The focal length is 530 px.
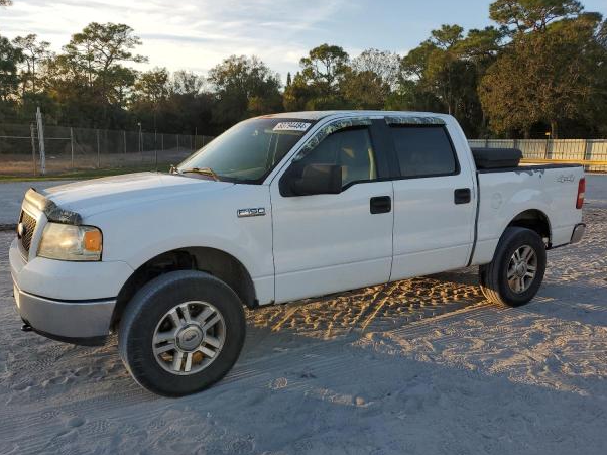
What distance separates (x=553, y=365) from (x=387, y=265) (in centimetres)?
150

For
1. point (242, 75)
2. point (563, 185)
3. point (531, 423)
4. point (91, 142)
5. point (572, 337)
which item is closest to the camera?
point (531, 423)

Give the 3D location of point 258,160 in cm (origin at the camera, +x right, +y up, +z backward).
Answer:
(-36, 54, -430)

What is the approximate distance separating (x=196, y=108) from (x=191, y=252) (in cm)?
6421

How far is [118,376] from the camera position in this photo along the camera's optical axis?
3.91 metres

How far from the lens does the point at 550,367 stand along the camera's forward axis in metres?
4.10

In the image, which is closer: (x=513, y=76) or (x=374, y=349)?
(x=374, y=349)

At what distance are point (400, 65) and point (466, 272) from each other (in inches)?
2154

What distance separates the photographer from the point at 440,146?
200 inches

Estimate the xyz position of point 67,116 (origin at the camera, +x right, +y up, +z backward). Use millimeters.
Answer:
(-23550, 11044, -53098)

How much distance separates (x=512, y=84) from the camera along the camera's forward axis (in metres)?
41.0

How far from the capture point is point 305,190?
3.91 m

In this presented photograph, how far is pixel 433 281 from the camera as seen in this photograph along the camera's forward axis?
21.4 ft

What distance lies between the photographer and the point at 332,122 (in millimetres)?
4410

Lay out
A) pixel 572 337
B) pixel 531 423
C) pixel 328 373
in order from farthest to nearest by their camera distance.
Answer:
pixel 572 337, pixel 328 373, pixel 531 423

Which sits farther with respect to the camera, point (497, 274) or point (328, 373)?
point (497, 274)

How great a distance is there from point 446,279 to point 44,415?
476 centimetres

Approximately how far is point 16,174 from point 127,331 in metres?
26.1

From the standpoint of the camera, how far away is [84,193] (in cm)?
384

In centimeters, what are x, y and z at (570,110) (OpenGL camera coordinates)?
(1942, 851, -3882)

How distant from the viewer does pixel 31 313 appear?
3.40 m

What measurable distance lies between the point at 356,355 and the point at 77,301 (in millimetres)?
2172

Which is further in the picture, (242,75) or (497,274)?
(242,75)
